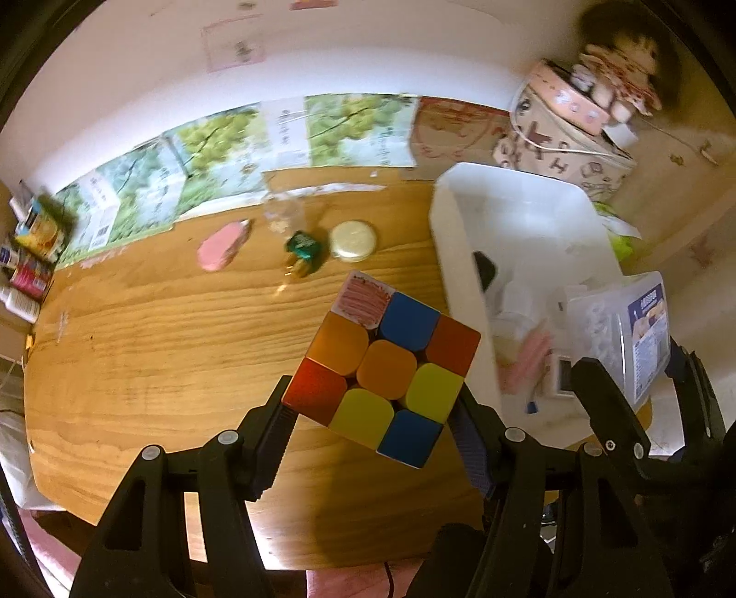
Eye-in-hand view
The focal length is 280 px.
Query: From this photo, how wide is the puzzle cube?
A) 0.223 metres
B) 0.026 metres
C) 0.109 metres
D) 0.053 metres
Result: D
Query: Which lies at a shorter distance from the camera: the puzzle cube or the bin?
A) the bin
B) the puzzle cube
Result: B
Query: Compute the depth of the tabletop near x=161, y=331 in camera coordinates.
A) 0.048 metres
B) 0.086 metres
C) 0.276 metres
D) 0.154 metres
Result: C
